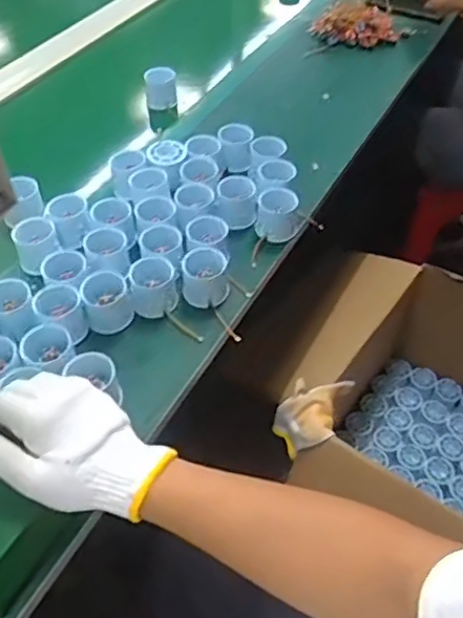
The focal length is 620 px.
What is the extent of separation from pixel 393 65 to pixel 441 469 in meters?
0.834

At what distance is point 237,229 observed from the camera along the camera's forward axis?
2.664 ft

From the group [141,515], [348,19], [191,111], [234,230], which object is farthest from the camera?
[348,19]

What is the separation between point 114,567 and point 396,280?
73.0 centimetres

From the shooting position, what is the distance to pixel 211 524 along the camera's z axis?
0.514m

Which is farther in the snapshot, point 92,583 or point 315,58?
point 315,58

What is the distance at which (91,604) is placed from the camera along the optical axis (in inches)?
31.39

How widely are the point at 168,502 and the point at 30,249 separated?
40.0 cm

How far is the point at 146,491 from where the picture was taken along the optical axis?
511 millimetres

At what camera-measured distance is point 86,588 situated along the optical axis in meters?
0.804

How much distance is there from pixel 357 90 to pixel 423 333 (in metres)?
0.540

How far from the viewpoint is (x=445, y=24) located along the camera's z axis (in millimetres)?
1368

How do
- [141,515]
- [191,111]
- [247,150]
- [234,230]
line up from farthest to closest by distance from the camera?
[191,111] > [247,150] > [234,230] > [141,515]

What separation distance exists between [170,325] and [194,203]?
18.3 cm

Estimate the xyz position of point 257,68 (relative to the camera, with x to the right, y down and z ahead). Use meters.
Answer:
(0.056, -0.514, 1.297)

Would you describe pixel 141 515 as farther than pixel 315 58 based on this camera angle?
No

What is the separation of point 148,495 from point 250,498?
83 millimetres

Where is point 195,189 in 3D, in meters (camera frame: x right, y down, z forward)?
(-0.048, -0.161, 0.828)

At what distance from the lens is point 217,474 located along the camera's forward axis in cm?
52.5

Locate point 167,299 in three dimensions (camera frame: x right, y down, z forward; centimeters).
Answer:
(-7.6, -1.2, 74.2)

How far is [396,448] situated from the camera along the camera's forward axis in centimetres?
130.9

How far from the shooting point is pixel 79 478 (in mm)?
512

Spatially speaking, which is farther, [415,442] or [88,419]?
[415,442]
